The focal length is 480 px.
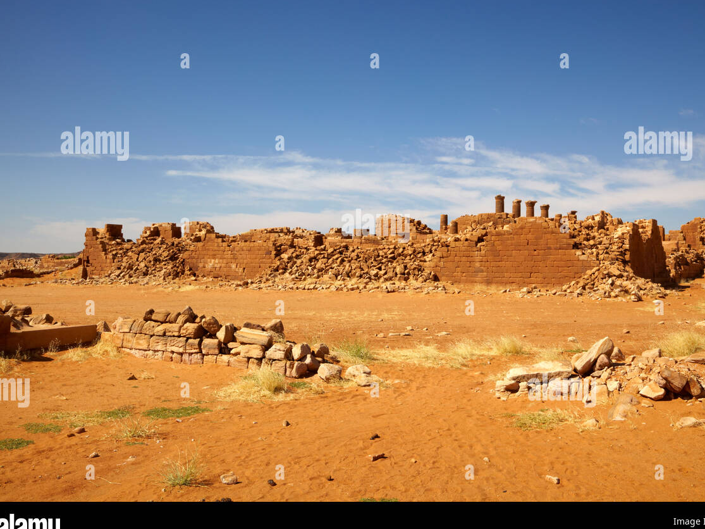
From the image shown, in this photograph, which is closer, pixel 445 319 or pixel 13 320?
pixel 13 320

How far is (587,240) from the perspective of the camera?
2120 centimetres

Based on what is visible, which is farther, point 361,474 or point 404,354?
point 404,354

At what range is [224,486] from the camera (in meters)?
4.62

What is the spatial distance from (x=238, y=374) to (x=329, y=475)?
4.86 metres

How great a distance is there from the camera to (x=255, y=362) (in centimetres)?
959

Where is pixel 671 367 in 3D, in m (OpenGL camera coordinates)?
(4.28, -1.39, -6.22)

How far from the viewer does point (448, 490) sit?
443cm

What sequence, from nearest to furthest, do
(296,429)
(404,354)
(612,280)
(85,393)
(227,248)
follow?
(296,429) → (85,393) → (404,354) → (612,280) → (227,248)

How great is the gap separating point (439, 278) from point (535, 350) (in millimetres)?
14323

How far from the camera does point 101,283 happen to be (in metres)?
33.6

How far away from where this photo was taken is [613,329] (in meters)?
12.1

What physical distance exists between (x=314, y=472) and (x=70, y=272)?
136 ft

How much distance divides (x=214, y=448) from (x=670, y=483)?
4716mm

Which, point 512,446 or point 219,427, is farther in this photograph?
point 219,427

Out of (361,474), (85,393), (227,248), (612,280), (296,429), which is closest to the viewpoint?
(361,474)

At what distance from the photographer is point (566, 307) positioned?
16.8 m

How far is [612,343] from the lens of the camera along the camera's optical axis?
718 cm

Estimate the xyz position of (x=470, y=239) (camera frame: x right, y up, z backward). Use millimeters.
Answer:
(5842, 1237, -23346)

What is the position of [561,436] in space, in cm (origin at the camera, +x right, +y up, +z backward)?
(247, -204, -556)

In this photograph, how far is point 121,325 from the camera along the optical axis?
11.3 metres

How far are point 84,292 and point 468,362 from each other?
87.5ft

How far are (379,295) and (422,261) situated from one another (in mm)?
3888
